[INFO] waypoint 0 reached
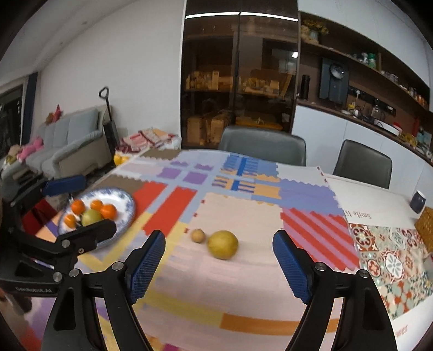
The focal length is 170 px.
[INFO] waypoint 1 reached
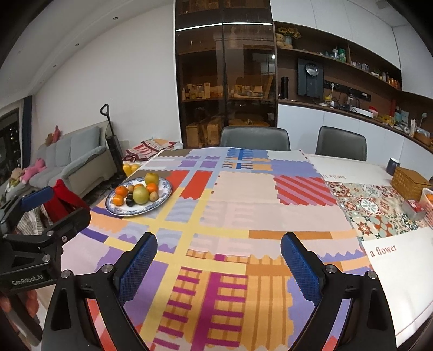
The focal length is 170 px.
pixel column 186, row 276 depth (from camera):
25.4 centimetres.
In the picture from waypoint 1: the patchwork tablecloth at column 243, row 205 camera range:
42.5 centimetres.
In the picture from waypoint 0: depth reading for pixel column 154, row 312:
16.7 centimetres.
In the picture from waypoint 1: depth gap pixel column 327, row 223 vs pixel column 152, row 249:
24.0 centimetres.
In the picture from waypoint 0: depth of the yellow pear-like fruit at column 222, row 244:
24.4 centimetres.
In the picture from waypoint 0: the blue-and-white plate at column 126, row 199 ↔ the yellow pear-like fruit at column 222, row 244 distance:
26.9 centimetres.
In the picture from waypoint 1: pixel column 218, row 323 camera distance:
18.1 centimetres.
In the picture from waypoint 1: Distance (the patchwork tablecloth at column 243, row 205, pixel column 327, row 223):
22.2 centimetres.
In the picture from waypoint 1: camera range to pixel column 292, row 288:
21.9 centimetres.
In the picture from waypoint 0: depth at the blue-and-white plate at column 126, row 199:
37.2 centimetres.
